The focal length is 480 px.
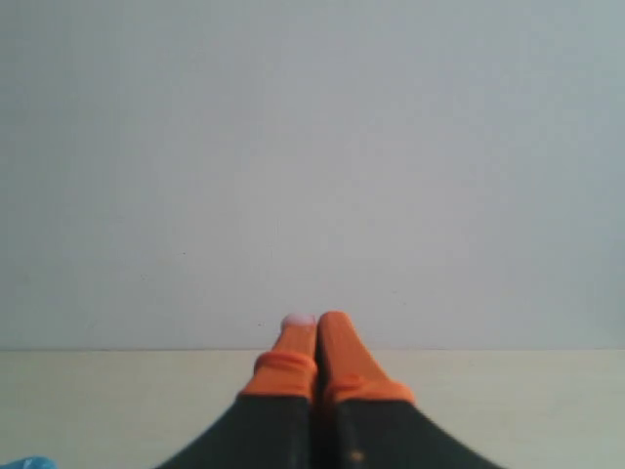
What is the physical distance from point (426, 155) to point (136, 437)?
0.487m

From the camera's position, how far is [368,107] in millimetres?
552

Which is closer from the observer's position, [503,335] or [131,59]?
[131,59]

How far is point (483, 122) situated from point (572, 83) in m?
0.097

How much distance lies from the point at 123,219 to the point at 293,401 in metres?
0.607

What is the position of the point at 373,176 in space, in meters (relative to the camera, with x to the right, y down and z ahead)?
(0.077, -0.048, 0.590)

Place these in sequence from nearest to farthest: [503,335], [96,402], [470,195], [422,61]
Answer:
[422,61], [470,195], [96,402], [503,335]

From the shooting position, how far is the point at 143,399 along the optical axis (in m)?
0.643

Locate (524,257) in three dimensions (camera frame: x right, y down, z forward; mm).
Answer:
(279, 55, 632)

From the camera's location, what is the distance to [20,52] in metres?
0.543

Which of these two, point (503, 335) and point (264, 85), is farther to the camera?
point (503, 335)

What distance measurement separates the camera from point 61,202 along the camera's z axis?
627 millimetres

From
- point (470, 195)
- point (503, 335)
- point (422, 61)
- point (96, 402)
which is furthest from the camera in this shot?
point (503, 335)

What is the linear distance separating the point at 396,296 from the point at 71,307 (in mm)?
468

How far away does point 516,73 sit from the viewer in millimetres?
526

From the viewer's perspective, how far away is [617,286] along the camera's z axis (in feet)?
2.118

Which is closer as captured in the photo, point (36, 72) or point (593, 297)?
point (36, 72)

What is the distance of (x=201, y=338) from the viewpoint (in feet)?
2.362

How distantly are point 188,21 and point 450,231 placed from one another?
398 millimetres

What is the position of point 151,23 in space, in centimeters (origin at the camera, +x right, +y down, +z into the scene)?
(-17.1, -20.6, 52.3)

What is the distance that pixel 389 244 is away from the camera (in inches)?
24.91

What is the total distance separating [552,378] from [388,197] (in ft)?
1.083

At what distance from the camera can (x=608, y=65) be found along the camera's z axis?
51.6cm
